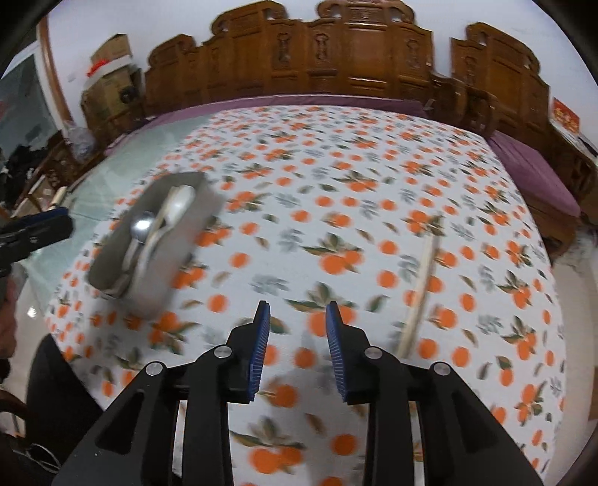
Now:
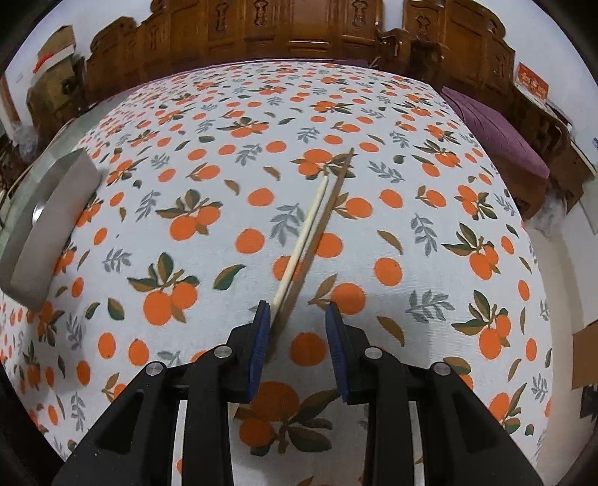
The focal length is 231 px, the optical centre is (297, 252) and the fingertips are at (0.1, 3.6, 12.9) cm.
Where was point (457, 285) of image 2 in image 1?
[504, 312]
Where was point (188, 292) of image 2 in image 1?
[348, 314]
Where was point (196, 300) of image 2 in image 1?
[353, 319]
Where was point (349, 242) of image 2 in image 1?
[446, 283]
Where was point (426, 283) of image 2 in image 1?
[487, 311]
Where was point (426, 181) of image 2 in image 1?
[488, 239]
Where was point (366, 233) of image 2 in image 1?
[455, 277]
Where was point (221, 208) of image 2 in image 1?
[363, 253]
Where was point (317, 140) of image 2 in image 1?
[416, 202]
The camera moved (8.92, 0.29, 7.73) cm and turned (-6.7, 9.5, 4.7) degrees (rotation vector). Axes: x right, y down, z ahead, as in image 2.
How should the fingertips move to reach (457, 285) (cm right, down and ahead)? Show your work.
In image 1: (504, 312)
Lens distortion: too large to triangulate
Depth: about 14.1 cm
Right of the camera: about 12.0 cm
Down from the camera: about 2.5 cm
From the fingertips = (right, down, depth) - fingertips = (12.0, 2.5, 14.1) - (0.1, 3.6, 12.9) = (11.9, -1.1, 1.2) cm
Would the fingertips close on that exact spot? no
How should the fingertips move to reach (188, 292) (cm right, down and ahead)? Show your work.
In image 1: (348, 314)
Lens distortion: too large to triangulate
Depth: about 14.1 cm
Right of the camera: about -7.3 cm
Down from the camera: about 2.7 cm
From the fingertips = (right, down, depth) - fingertips = (-7.3, 2.7, 14.1) - (0.1, 3.6, 12.9) = (-7.4, -0.9, 1.2) cm
Would the fingertips close on that exact spot? no
